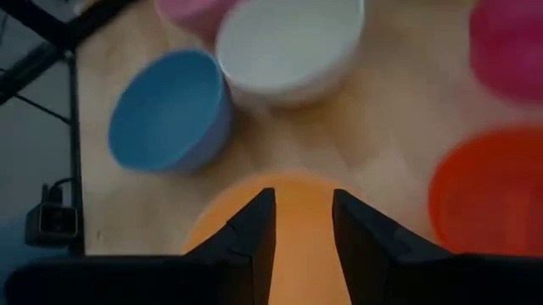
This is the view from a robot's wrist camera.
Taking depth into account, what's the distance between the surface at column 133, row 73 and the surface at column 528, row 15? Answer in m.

About 0.512 metres apart.

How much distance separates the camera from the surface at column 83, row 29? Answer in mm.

I'd estimate 580 millimetres.

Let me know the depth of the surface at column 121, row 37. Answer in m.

Close to 0.532 metres.

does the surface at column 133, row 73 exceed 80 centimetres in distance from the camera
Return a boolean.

false

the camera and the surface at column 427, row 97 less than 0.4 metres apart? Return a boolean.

true

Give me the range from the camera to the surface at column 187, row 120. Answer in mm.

I'd say 342 millimetres.

